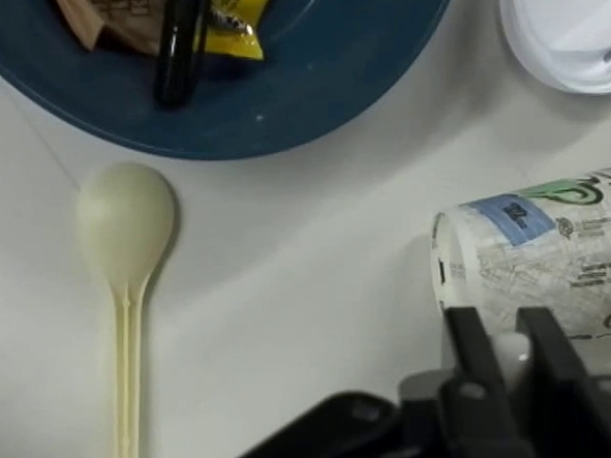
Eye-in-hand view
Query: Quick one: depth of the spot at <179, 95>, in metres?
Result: ~0.273 metres
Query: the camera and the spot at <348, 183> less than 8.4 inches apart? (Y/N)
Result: N
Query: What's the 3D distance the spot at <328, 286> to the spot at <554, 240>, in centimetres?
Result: ~10.5 centimetres
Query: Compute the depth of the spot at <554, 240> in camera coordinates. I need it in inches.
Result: ~11.8 inches
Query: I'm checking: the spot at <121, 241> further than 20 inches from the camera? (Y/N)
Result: N
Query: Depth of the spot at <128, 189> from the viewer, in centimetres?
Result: ~31.6 centimetres
